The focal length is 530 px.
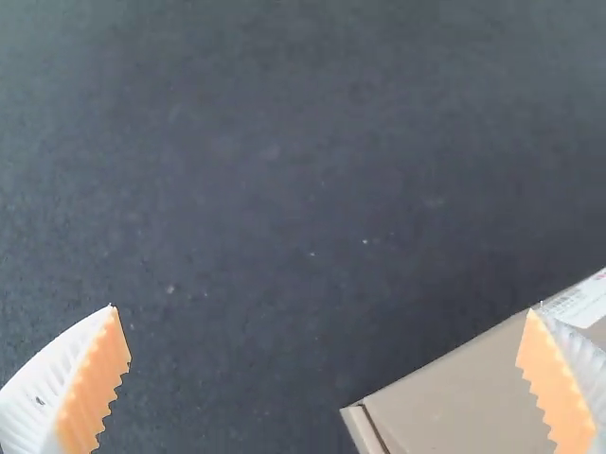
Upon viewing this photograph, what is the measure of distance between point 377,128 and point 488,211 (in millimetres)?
99

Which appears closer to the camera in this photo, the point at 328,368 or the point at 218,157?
the point at 328,368

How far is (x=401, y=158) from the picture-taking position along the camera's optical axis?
1.187ft

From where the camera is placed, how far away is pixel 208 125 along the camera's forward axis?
0.367 meters

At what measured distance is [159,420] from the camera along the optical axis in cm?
29.0

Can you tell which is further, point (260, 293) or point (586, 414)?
point (260, 293)

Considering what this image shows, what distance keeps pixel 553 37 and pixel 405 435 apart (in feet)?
1.283

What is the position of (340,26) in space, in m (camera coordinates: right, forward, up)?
(0.011, 0.407, 0.177)

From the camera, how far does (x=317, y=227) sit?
34.1 cm

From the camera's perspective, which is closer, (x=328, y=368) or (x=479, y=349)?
(x=479, y=349)

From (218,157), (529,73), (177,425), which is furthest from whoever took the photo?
(529,73)

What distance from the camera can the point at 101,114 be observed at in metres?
0.369

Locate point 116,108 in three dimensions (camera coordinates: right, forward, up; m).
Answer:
(-0.166, 0.372, 0.101)

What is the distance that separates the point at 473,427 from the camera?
0.213 metres

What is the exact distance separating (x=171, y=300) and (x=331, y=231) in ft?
0.371

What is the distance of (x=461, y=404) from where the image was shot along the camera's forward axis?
0.218 meters

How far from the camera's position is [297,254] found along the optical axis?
33.3cm

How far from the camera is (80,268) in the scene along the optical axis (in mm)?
323

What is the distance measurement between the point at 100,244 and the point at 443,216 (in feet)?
0.773

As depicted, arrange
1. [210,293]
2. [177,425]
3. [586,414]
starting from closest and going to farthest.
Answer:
1. [586,414]
2. [177,425]
3. [210,293]

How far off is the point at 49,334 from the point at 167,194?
0.431ft

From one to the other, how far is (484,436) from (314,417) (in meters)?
0.117

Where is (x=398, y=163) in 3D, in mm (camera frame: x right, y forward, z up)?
(50, 360, 51)
